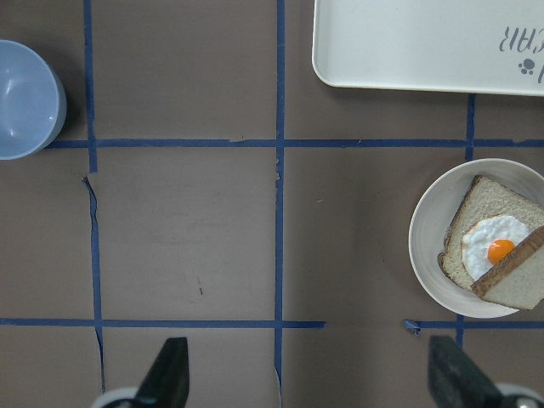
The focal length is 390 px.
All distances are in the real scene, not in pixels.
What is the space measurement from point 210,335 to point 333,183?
0.26 metres

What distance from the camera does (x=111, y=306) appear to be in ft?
1.72

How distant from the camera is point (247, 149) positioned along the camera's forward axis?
1.650 feet

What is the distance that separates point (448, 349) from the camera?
0.434ft

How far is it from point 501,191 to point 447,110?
121 mm

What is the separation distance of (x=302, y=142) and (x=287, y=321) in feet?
0.78

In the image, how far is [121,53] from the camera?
19.40 inches

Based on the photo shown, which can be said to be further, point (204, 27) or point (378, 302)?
point (378, 302)

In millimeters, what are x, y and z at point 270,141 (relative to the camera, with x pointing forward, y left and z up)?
(501, 6, 79)

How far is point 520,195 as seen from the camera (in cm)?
49.2

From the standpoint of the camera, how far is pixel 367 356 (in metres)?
0.53

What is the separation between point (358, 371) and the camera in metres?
0.53

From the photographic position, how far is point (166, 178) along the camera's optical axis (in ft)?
1.67

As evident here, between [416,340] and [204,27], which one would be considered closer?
[204,27]

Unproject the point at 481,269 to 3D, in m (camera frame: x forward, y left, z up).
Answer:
(0.487, -0.255, -0.083)

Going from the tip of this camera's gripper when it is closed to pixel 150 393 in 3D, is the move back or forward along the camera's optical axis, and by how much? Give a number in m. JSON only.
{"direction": "back", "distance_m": 0.049}

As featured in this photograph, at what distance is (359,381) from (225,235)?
26.7cm

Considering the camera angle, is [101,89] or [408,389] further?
[408,389]

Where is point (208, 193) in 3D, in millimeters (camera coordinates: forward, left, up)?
(509, 87, 13)

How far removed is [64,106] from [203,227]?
223mm

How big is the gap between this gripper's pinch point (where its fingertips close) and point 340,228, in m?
0.36

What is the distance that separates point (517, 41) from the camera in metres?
0.48

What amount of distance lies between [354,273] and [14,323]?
1.514 ft

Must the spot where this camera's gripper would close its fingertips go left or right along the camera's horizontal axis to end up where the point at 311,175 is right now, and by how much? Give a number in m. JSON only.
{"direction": "right", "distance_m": 0.034}

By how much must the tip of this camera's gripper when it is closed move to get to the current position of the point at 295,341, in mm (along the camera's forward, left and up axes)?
(366, -14, -126)
